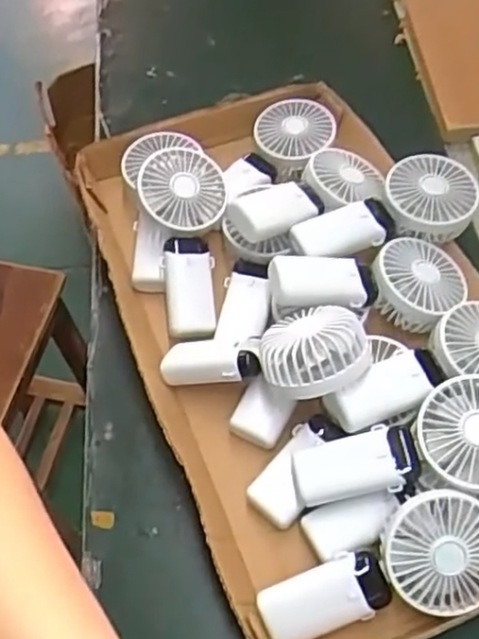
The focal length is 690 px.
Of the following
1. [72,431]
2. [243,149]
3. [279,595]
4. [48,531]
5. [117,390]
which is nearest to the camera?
[48,531]

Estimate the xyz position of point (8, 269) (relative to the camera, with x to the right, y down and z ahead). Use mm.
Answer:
(-340, -73, 1018)

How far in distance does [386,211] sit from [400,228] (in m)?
0.021

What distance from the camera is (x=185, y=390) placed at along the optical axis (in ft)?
2.028

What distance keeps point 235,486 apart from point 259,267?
8.21 inches

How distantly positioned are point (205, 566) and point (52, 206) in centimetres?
132.0

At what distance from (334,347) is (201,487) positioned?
15.1 centimetres

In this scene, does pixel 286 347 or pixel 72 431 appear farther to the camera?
pixel 72 431

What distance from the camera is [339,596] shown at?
0.493 metres

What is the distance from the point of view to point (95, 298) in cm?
67.7

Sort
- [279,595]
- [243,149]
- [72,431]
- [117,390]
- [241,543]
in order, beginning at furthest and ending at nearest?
[72,431] > [243,149] > [117,390] > [241,543] > [279,595]

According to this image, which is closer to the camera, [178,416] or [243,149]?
[178,416]

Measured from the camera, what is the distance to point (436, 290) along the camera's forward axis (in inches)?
23.98

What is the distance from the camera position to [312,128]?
0.743 metres

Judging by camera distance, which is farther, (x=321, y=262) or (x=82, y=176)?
(x=82, y=176)

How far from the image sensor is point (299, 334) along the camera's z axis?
0.551 metres

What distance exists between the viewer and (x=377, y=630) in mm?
501

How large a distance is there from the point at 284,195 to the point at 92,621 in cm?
45.4

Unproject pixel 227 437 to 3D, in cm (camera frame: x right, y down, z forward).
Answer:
(-1.1, 10.3, 60.1)

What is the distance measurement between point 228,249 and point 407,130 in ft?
1.878

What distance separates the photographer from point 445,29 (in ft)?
4.646

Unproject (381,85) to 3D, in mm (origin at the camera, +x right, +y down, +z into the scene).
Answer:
(223, -367, 1084)

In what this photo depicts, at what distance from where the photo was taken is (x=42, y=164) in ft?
5.633
